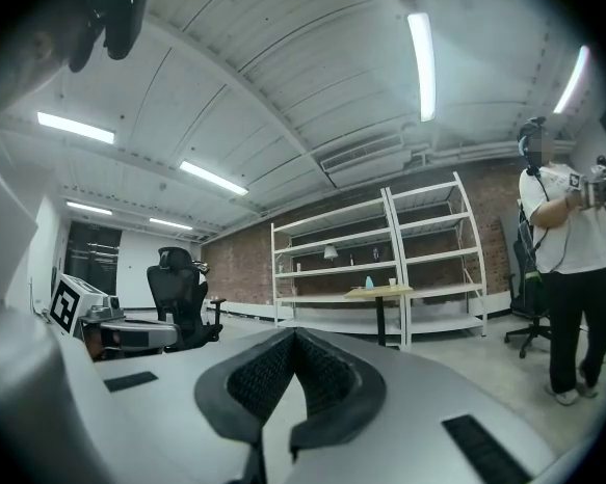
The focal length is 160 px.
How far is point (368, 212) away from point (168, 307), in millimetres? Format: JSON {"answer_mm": 2657}
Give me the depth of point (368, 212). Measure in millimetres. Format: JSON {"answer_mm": 2343}
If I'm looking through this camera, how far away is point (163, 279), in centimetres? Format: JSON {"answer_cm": 89.9}
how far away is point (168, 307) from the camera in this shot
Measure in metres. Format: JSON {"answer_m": 0.884}
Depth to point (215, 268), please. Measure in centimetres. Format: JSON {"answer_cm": 492.3}
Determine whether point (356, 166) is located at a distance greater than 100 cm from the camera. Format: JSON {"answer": true}
